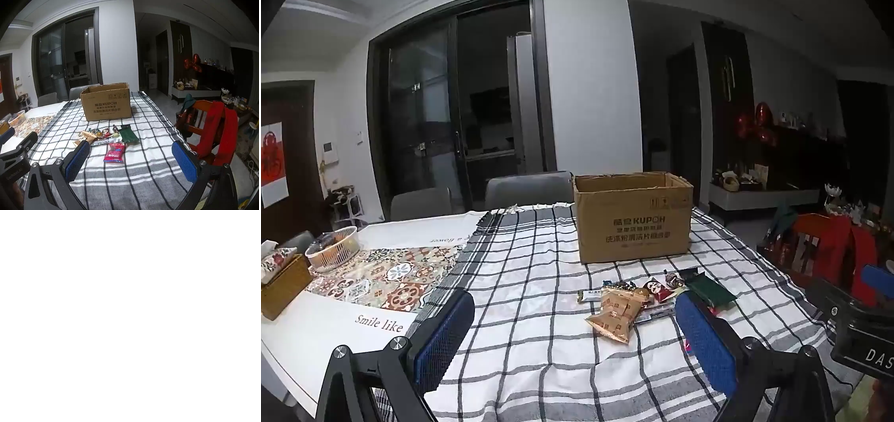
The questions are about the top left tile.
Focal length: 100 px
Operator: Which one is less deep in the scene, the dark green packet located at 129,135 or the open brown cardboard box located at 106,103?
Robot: dark green packet
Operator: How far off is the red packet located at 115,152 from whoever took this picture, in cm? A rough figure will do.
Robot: 28
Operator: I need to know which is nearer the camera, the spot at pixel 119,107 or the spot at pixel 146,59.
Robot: spot at pixel 119,107
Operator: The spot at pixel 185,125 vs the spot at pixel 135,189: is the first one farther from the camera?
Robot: Yes
